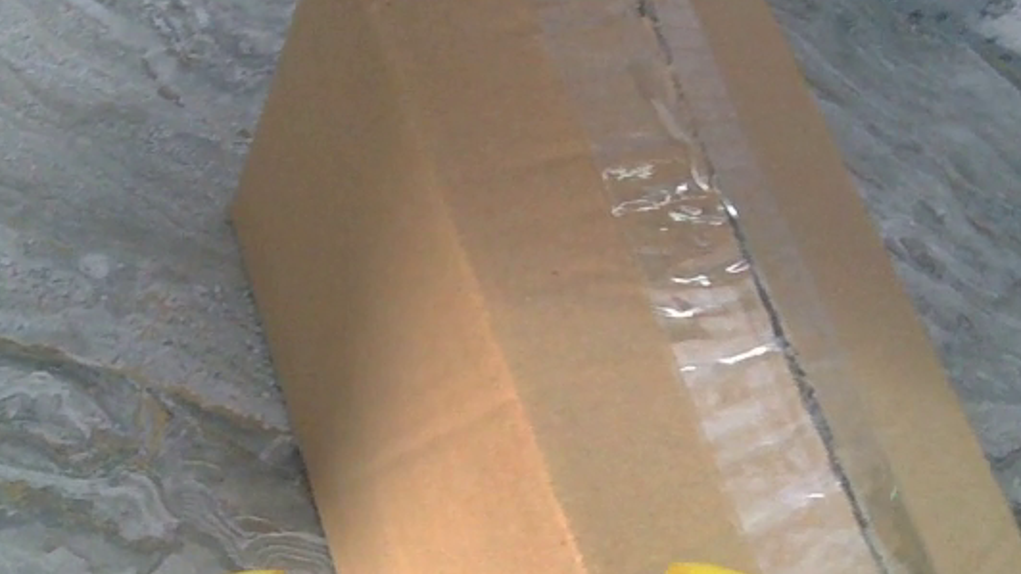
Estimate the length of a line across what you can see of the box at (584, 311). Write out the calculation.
Physical size ≈ 20.2 cm
Edges: (288, 403), (871, 223)
Apparent size = sqrt((871 - 288)^2 + (403 - 223)^2) = 610 px
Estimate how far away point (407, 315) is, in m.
0.181
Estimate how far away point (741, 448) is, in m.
0.161
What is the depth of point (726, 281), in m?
0.175
